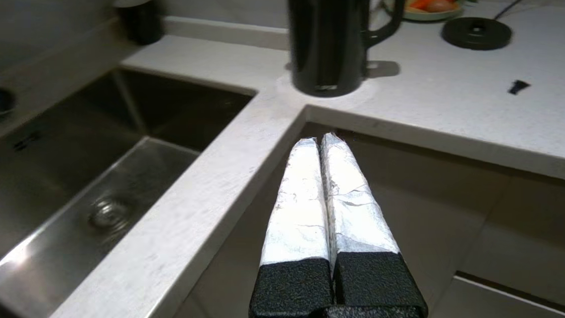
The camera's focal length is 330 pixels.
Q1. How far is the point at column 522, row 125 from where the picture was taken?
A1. Roughly 50.0 centimetres

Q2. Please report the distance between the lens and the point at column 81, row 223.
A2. Roughly 70.8 centimetres

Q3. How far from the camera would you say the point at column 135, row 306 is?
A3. Roughly 33.2 centimetres

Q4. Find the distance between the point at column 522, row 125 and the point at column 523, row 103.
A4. Roughly 6.2 centimetres

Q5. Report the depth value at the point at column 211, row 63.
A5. Roughly 72.9 centimetres

